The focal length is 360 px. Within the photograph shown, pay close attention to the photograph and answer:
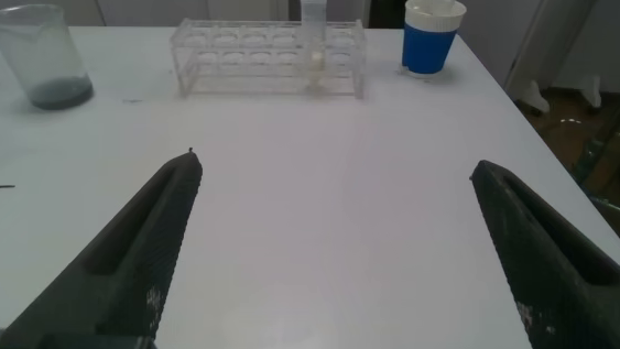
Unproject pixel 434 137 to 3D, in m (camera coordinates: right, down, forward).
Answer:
(0.142, -0.043, 0.411)

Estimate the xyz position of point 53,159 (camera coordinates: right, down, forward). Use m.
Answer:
(-0.273, -0.016, 0.375)

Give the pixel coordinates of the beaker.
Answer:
(39,57)

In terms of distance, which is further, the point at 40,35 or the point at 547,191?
the point at 40,35

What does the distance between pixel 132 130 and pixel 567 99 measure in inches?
81.61

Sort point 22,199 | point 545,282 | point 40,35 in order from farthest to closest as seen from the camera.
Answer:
point 40,35
point 22,199
point 545,282

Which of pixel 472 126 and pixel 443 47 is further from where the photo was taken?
pixel 443 47

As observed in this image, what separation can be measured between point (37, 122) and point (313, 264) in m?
0.38

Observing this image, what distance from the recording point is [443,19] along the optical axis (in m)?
0.45

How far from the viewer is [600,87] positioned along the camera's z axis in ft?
5.83

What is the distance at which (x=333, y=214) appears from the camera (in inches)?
12.70

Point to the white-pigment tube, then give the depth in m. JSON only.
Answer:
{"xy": [314, 40], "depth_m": 0.446}

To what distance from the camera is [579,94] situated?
72.10 inches

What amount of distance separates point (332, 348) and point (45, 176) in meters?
0.33

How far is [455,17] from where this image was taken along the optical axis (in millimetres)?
458

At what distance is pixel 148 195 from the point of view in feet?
0.33

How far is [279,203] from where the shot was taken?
0.33 m

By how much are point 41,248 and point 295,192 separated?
221 mm

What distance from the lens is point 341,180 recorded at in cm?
35.6
